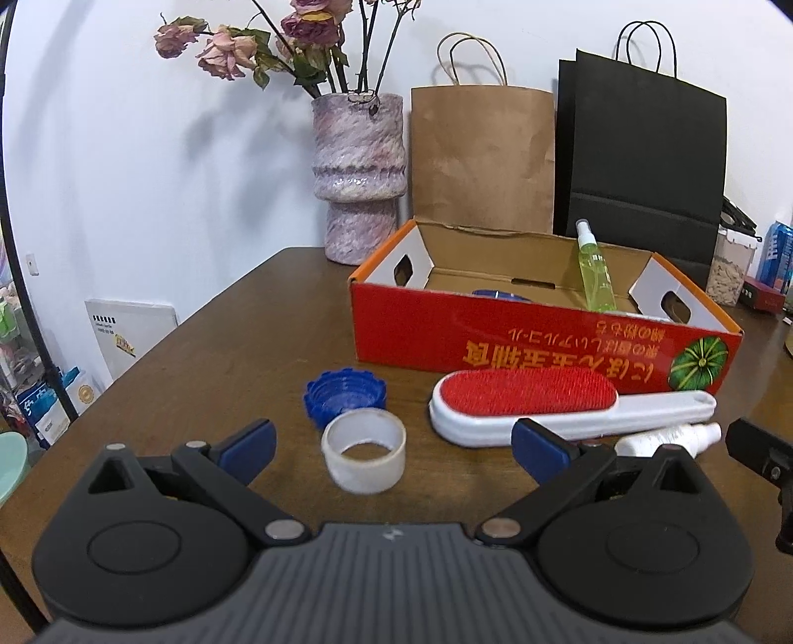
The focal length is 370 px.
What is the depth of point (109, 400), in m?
0.246
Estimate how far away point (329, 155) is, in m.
0.437
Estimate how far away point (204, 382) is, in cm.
27.6
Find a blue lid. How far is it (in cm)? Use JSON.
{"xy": [337, 392], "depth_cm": 25.2}
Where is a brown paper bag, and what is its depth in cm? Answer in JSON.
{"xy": [480, 141], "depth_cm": 45.0}
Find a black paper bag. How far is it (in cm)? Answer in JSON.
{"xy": [640, 137], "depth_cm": 35.6}
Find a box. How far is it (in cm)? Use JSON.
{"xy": [417, 316], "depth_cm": 26.6}
